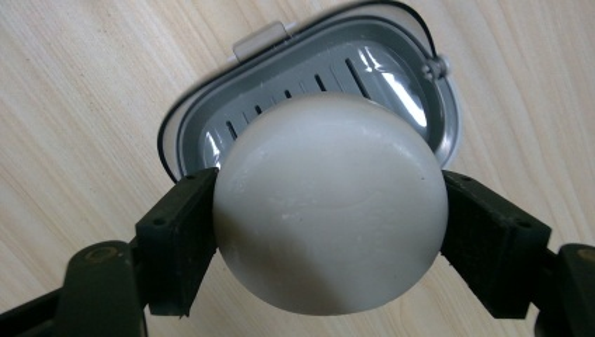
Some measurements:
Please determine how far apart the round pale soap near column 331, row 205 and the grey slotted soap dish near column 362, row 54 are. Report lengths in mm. ~115 millimetres
